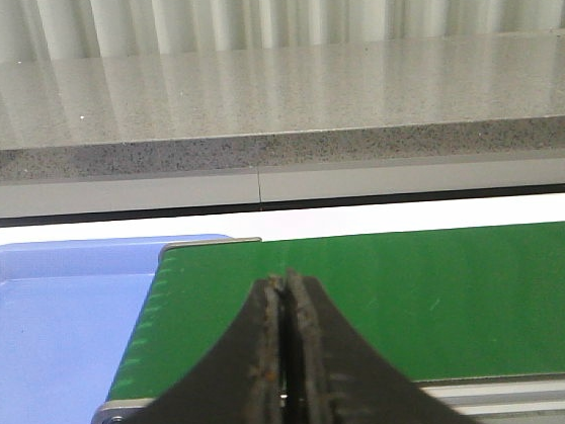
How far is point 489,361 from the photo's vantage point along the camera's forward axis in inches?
10.15

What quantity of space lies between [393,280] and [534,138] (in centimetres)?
32.4

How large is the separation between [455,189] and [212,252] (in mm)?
336

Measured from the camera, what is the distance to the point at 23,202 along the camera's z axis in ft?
1.91

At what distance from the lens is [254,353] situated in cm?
8.0

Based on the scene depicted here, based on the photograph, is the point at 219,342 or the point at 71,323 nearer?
the point at 219,342

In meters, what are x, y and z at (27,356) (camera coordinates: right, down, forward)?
(-0.194, 0.110, 0.385)

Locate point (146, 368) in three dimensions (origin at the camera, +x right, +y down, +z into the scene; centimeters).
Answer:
(-7.4, 8.5, 27.3)

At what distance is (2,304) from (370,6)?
887 millimetres

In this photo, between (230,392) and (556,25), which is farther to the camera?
(556,25)

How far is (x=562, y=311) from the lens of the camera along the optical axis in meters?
0.29

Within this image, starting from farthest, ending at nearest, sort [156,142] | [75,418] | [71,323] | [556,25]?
[556,25], [156,142], [71,323], [75,418]

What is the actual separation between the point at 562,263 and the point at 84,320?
0.36 metres

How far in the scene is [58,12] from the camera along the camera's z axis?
0.98m

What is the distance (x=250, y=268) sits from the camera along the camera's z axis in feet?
1.15

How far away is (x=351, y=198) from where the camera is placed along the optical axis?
23.11 inches

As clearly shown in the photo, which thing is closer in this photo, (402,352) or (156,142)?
(402,352)

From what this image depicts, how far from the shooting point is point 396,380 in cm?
7.2

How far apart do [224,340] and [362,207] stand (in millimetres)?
489

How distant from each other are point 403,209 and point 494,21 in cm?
73.8

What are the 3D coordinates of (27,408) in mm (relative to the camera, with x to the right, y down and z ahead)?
(-172, 132, 341)

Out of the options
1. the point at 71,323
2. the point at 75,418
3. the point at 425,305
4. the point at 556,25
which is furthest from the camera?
the point at 556,25

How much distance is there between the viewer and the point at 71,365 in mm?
373
